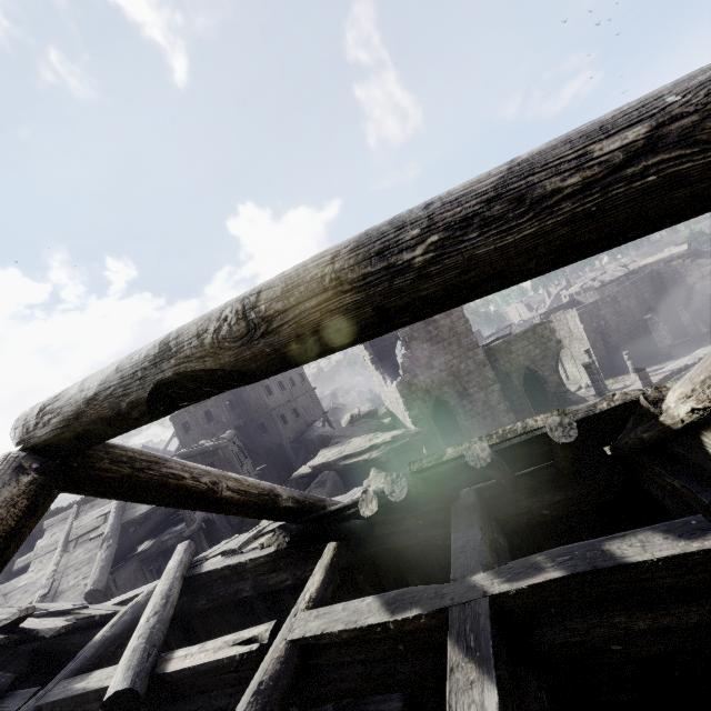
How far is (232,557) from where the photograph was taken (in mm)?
7500

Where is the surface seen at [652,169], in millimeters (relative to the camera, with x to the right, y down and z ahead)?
(905, -566, 1082)

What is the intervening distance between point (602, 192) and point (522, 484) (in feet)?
17.7

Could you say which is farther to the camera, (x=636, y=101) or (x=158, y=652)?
(x=158, y=652)

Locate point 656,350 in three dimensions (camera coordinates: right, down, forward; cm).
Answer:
(2805, -47, 3319)

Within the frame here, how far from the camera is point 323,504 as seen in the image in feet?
17.6

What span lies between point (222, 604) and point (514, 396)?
21.0m

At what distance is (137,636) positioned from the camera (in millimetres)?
5074

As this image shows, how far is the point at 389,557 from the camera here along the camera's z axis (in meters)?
6.35

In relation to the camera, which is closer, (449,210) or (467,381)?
(449,210)

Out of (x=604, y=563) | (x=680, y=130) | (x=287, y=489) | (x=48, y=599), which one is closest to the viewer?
(x=680, y=130)

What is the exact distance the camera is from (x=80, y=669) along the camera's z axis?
230 inches

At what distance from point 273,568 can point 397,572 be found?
7.97ft

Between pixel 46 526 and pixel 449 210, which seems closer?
pixel 449 210

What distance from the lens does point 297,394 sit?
33.4 m

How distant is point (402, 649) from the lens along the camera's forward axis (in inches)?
143

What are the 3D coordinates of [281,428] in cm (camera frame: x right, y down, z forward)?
(-595, 586, 2861)

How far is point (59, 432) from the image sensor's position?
2205mm

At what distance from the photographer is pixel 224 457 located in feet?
59.8

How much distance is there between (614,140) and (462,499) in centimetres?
535

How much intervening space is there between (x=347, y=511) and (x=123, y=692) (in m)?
3.23

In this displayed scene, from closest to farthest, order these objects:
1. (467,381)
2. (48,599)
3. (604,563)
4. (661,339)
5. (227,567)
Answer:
(604,563) → (227,567) → (48,599) → (467,381) → (661,339)

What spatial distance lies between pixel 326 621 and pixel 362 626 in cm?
54
